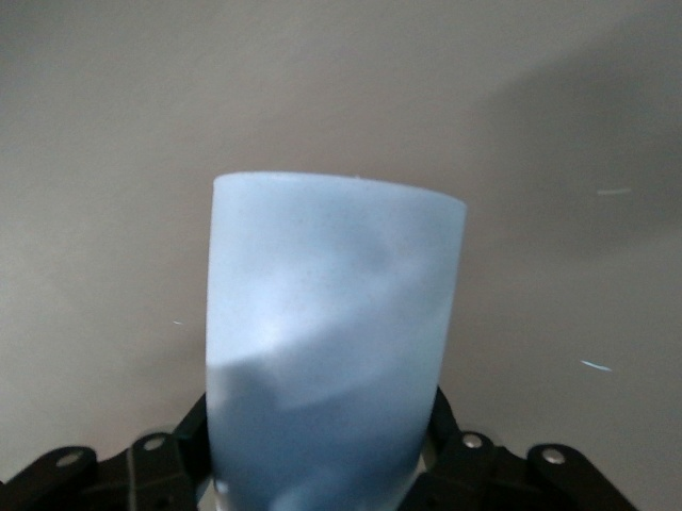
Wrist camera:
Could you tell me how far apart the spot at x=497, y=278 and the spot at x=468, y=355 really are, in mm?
~85mm
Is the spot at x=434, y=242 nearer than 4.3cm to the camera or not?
no
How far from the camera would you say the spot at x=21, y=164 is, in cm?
~41.2cm
